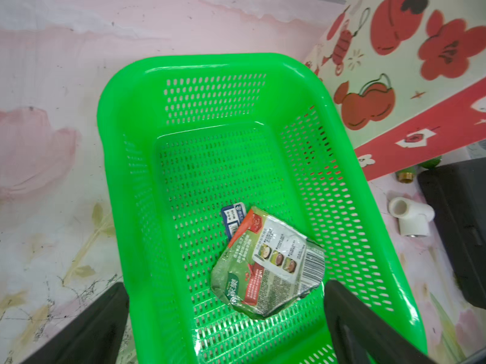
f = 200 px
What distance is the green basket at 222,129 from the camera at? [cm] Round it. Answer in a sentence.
The green basket at 222,129 is at a depth of 31 centimetres.
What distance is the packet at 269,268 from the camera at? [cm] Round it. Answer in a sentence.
The packet at 269,268 is at a depth of 27 centimetres.
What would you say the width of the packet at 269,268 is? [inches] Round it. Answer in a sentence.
The packet at 269,268 is approximately 4 inches in width.
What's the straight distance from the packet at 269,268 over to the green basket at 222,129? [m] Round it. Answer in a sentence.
Taking depth into account, the packet at 269,268 and the green basket at 222,129 are 0.20 metres apart.
